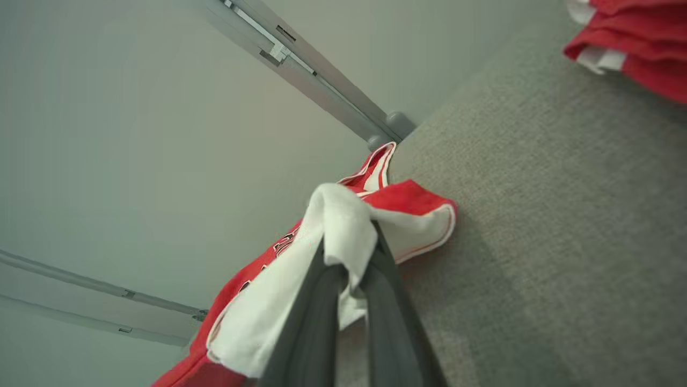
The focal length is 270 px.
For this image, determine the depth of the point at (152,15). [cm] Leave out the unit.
37.7

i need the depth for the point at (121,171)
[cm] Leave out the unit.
54.5

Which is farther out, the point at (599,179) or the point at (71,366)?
point at (71,366)

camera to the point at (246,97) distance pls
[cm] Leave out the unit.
46.6

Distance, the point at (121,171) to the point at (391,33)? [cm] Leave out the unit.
59.5

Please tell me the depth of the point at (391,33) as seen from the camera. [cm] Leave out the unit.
42.0

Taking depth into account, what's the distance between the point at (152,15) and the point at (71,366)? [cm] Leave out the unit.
98.5

